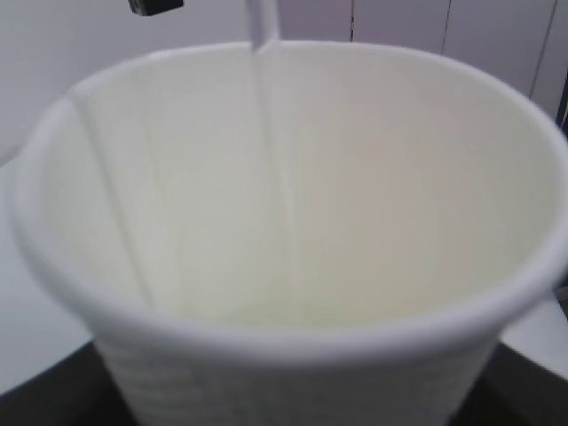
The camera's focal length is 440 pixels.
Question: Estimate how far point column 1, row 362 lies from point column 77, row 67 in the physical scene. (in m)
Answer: Roughly 0.47 metres

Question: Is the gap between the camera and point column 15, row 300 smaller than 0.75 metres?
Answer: Yep

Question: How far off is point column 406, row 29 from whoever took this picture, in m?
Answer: Roughly 2.04 metres

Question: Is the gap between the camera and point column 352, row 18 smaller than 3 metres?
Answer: Yep

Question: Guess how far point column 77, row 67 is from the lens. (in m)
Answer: Roughly 0.64 metres

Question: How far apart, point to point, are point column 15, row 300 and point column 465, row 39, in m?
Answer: Roughly 2.22 metres

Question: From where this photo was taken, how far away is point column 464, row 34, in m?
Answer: Roughly 2.08 metres

